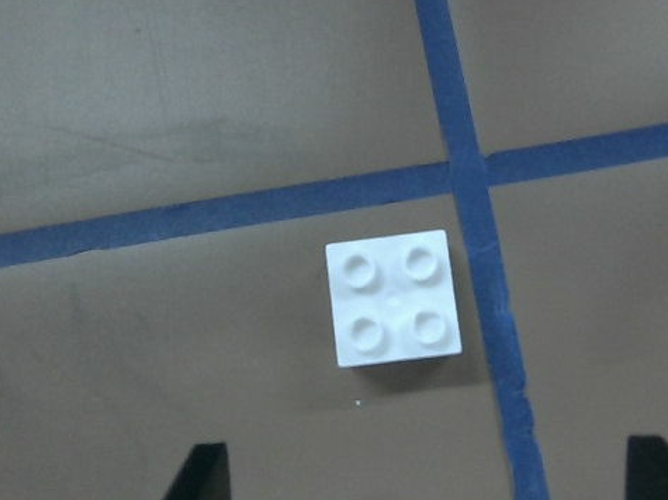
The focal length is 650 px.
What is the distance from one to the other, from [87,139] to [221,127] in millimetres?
41

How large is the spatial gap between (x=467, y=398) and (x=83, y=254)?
0.12 metres

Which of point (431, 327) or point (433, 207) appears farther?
point (433, 207)

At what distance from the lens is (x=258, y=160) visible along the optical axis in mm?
195

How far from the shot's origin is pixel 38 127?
20.4cm

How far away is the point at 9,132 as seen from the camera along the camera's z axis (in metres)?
0.20

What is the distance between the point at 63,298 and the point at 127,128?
0.05 m

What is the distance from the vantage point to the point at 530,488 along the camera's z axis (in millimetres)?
174

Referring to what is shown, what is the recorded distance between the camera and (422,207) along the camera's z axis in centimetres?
18.8

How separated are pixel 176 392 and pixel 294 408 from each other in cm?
3.4

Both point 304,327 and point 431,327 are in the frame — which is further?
point 304,327

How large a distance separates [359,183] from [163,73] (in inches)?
2.74

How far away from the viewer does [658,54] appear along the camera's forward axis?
0.19 metres

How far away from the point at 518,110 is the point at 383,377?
0.09 meters

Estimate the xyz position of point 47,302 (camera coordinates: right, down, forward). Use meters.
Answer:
(-0.083, 0.015, 0.196)

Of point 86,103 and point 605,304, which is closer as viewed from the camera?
point 605,304

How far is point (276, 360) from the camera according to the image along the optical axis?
0.612 ft

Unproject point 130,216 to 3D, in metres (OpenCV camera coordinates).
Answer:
(-0.060, -0.010, 0.197)

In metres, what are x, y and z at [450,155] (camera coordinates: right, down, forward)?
(0.034, -0.028, 0.189)

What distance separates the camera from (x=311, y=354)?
186mm

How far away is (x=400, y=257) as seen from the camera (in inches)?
6.56
